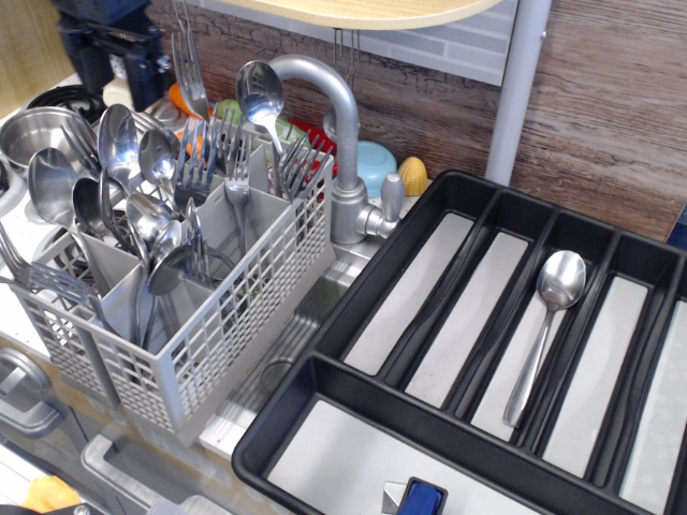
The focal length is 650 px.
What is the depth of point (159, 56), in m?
0.46
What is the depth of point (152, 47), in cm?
45.6
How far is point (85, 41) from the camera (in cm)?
48.8
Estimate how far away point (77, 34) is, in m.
0.48
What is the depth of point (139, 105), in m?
0.49
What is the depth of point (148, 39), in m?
0.46
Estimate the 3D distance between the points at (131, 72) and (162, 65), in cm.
2.3
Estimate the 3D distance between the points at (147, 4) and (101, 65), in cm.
7.0
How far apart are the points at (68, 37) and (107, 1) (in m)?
0.06
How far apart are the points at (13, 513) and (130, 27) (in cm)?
32.6
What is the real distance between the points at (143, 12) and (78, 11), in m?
0.04
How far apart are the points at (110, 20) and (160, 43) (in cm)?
3.6
